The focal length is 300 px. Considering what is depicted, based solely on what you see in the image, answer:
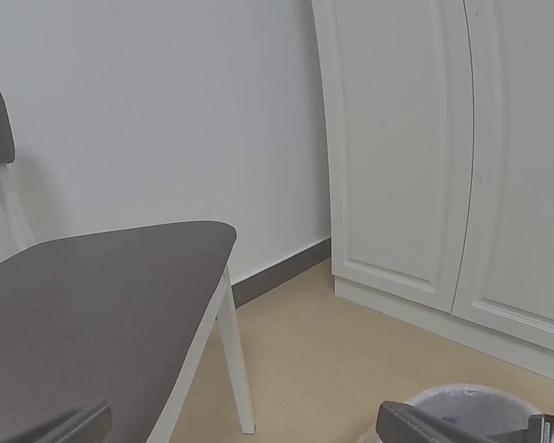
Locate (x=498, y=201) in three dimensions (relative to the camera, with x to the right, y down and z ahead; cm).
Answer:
(48.1, -5.7, 56.7)

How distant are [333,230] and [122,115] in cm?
67.7

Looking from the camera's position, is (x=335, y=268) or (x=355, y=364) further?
(x=335, y=268)

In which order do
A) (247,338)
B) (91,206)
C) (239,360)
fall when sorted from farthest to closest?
(247,338)
(91,206)
(239,360)

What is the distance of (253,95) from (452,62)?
55.5 cm

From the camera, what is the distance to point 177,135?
735 millimetres

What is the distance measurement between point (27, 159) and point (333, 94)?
2.536 feet

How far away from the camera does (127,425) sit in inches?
3.95

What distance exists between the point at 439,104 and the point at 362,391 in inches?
26.15

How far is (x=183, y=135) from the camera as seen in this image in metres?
0.746

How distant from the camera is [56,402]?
0.331 feet

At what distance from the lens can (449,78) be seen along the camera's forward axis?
0.576 metres

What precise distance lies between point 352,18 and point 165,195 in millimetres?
668

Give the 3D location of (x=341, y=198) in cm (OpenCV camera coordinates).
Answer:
(19.2, -6.9, 87.4)

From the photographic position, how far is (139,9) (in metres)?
0.605

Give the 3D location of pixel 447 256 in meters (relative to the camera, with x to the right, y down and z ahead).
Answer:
(0.425, 0.076, 0.680)

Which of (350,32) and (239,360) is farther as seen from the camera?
(350,32)

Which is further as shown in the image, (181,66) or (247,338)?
(247,338)

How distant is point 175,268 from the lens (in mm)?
255

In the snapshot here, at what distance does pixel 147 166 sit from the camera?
0.689 m

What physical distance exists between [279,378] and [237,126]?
70.6 centimetres

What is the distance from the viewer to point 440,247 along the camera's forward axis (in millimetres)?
688

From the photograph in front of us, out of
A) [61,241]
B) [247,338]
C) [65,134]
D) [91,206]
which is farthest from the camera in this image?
[247,338]
